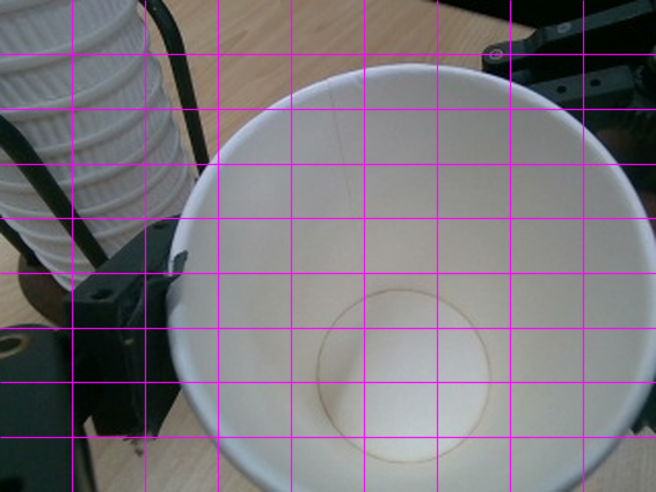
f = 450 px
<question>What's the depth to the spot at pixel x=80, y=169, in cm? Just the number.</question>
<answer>15.9</answer>
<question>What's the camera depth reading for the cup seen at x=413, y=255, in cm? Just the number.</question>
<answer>12.1</answer>
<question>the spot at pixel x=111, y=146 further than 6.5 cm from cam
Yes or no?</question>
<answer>yes</answer>
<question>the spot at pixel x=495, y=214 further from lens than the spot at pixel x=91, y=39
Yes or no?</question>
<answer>no</answer>
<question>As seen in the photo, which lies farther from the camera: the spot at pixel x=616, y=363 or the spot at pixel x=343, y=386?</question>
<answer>spot at pixel x=343, y=386</answer>
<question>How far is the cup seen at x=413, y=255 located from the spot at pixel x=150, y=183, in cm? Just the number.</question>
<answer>11.4</answer>
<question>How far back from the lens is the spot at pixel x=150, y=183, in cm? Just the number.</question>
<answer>18.1</answer>
